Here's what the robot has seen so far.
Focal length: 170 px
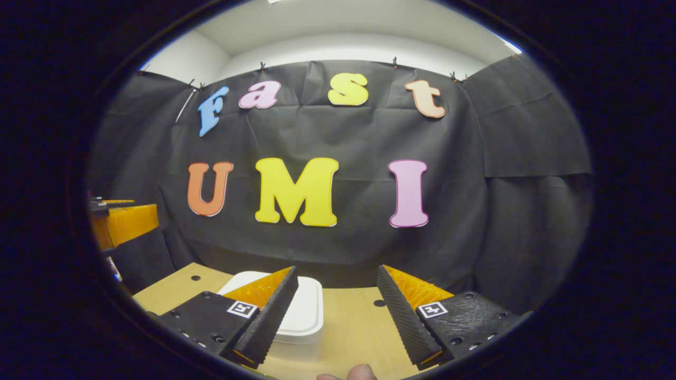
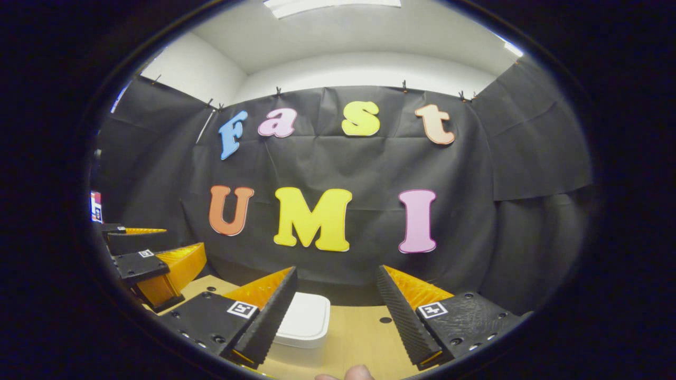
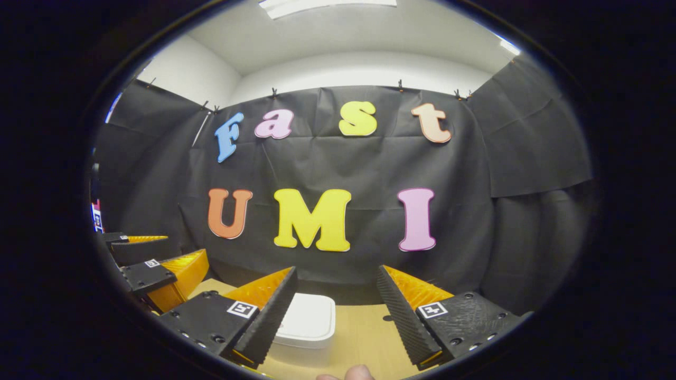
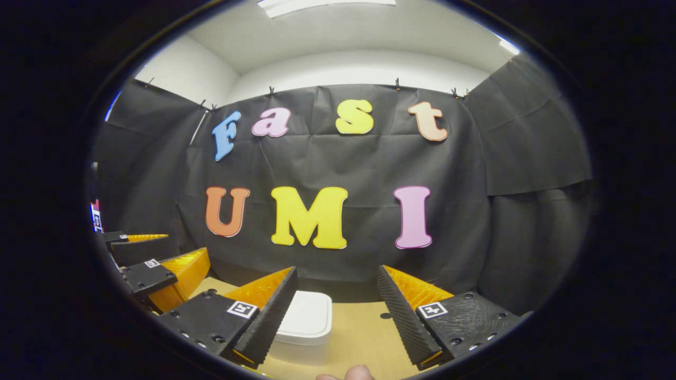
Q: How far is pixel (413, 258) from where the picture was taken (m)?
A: 0.648
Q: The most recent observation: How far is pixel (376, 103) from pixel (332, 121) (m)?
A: 0.271
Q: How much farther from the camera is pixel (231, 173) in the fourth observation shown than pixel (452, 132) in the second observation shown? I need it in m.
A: 0.130
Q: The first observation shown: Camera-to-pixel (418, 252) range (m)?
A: 0.650
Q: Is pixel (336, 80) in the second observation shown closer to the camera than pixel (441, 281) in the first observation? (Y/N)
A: N.
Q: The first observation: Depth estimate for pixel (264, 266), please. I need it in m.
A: 0.633
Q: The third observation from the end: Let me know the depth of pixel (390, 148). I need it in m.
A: 0.724
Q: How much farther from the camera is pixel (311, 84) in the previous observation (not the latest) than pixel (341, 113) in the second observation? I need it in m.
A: 0.145
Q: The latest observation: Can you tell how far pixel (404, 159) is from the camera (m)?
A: 0.708
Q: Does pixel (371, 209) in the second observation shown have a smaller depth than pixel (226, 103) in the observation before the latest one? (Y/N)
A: Y.
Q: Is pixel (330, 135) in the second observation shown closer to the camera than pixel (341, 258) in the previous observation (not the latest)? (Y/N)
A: N.
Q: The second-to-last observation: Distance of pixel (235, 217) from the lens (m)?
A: 0.739
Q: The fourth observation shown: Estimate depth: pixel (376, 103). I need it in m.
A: 0.768
